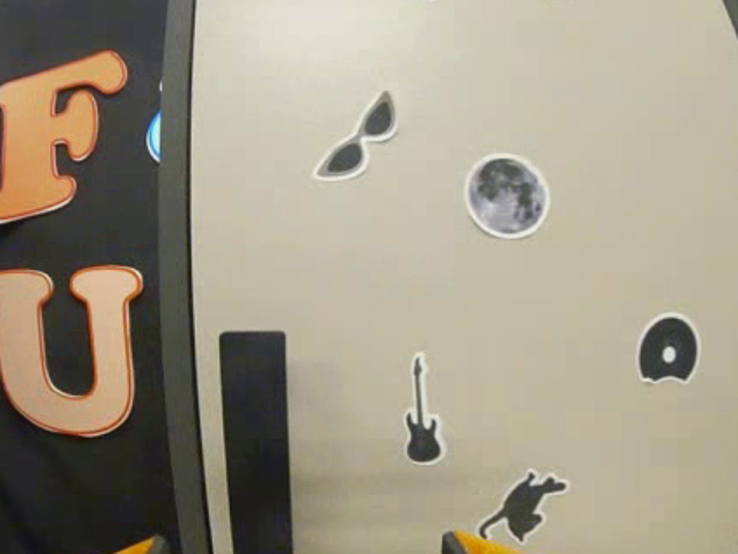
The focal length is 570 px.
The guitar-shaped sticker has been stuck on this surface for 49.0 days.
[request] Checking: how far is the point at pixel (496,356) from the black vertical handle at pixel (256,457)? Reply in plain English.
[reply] I'd say 12.8 cm.
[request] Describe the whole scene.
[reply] A pale beige surface carries several dark and grey stickers with white borders, along with a black upright rectangle near its lower left. To the left, beyond a dark edge, large orange and peach letters stand out against a black background.
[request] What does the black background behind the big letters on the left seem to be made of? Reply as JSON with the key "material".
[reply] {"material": "fabric"}
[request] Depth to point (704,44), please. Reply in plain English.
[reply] The depth is 27.8 cm.
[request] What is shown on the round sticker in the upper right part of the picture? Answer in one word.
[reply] Moon
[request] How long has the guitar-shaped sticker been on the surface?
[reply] It has been there for 49.0 days.
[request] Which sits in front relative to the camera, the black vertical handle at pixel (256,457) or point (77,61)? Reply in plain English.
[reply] The black vertical handle at pixel (256,457) is nearer.
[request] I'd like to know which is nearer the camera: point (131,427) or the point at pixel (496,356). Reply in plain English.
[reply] The point at pixel (496,356) is closer to the camera.
